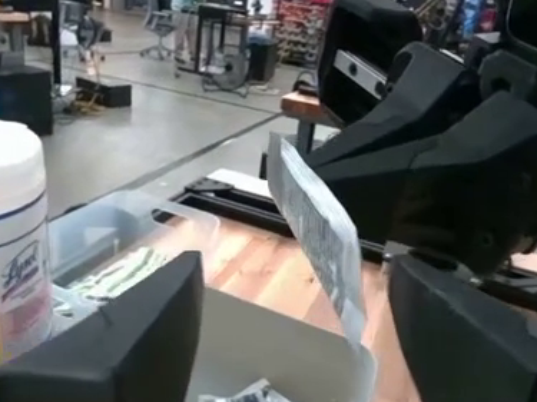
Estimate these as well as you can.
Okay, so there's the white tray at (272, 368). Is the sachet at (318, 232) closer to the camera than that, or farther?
Closer.
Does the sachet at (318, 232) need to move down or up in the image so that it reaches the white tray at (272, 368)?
Down.
